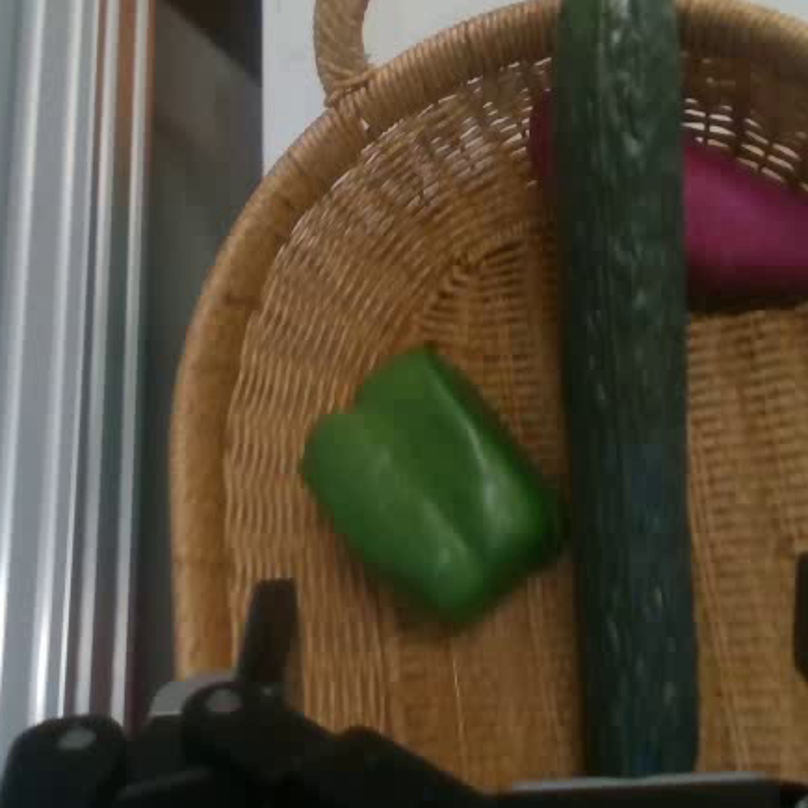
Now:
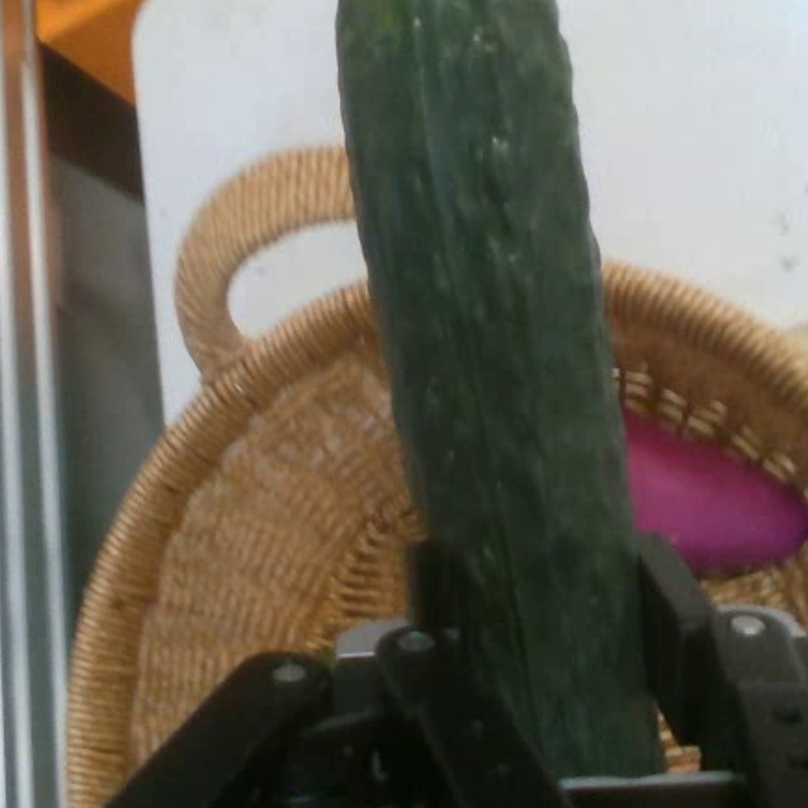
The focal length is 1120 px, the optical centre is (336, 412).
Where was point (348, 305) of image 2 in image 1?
[469, 37]
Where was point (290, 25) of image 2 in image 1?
out of view
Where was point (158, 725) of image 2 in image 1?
[250, 417]
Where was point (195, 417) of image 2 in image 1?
[317, 135]
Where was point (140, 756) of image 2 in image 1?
[234, 439]
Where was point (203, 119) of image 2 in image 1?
out of view
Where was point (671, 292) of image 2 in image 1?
[768, 22]
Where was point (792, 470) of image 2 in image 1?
out of view
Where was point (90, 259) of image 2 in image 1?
[174, 91]
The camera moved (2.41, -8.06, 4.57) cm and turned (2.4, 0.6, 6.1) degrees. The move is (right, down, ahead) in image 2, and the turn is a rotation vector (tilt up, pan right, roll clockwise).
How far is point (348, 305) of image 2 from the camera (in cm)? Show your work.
Same point in image 1: (469, 37)
Lens distortion: small
Without the rotation = (469, 37) rotated by (-2.4, -0.6, -6.1) degrees = (418, 78)
Shift in y = 78 − 305 = -227 px
Pixels from centre = 78 − 412 = -334 px
Depth = (focal length × move down − pixels from centre × move ahead) ÷ shift = (1120 × (-8.06) − (-334) × 4.57) ÷ (-227) = (-9027.2 − (-1526.38)) ÷ (-227) = -7500.82 ÷ (-227) = 33.0 cm
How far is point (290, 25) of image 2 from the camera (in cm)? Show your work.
Same point in image 1: out of view, so can't triangulate
Estimated depth ≈ 48.3 cm
